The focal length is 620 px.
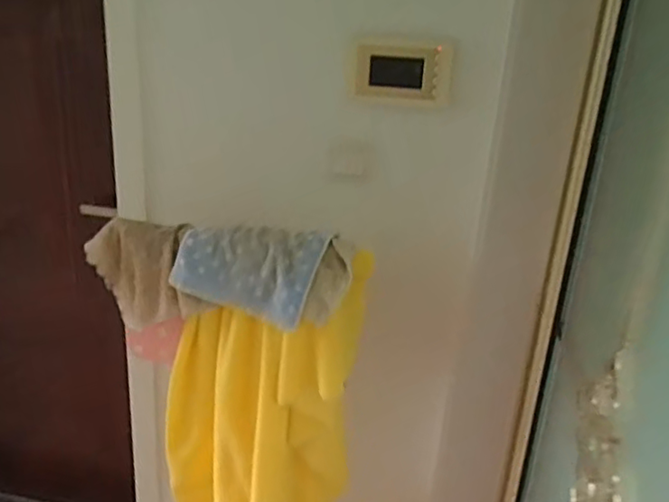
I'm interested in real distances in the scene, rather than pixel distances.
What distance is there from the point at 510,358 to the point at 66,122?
1.127 metres

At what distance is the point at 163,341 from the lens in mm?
1263

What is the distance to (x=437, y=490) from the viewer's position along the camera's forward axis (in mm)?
1296

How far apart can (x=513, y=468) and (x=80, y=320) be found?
46.35 inches

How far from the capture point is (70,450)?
6.034 feet

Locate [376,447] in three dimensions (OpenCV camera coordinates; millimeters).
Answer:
(90, 419, 1328)

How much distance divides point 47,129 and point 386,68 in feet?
2.865

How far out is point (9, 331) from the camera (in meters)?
1.754

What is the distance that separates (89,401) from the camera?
69.57 inches

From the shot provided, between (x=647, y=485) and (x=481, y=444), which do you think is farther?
(x=481, y=444)

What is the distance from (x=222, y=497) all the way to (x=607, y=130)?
909 millimetres

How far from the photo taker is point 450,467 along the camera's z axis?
4.171 feet

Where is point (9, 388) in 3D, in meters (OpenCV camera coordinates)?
(-0.955, 0.405, 1.830)

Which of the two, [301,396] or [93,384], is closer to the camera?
[301,396]

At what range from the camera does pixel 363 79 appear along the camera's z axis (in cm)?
110.7

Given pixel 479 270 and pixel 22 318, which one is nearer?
pixel 479 270

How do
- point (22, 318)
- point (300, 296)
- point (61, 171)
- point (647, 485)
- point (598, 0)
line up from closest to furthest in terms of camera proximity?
point (647, 485) → point (598, 0) → point (300, 296) → point (61, 171) → point (22, 318)

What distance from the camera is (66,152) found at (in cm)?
150.4

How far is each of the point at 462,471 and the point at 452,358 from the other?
24.9cm

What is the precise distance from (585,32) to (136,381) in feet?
3.841

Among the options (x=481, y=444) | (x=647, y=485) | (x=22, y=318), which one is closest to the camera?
(x=647, y=485)

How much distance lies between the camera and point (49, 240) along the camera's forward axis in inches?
63.73

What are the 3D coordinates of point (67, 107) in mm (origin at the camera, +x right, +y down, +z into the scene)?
(-623, -334, 1452)
